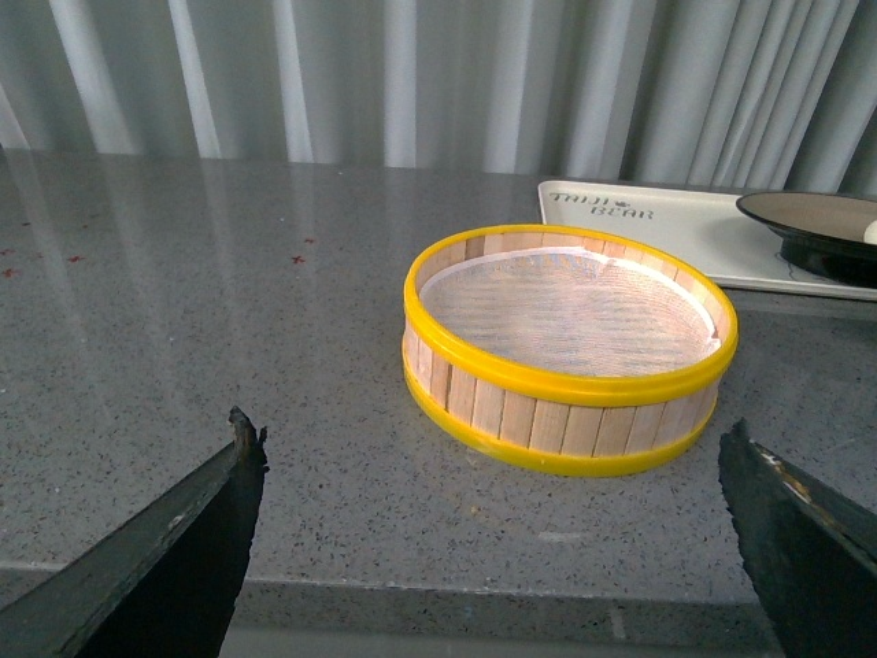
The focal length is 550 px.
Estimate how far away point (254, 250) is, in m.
0.55
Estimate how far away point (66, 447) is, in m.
0.30
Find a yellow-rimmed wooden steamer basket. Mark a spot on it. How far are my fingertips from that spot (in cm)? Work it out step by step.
Where the fingertips would meet: pixel (485, 452), depth ≈ 10.2 cm
Yellow-rimmed wooden steamer basket: pixel (567, 417), depth ≈ 28.2 cm
Ahead = object depth - fingertip depth = 28.2 - 10.2 = 18.0 cm
Right of the fingertips ≈ 5.8 cm
Down from the fingertips ≈ 2.0 cm
Distance = √(ahead² + right² + down²) = √(18.0² + 5.8² + 2.0²) = 19.0 cm
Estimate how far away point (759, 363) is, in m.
0.42
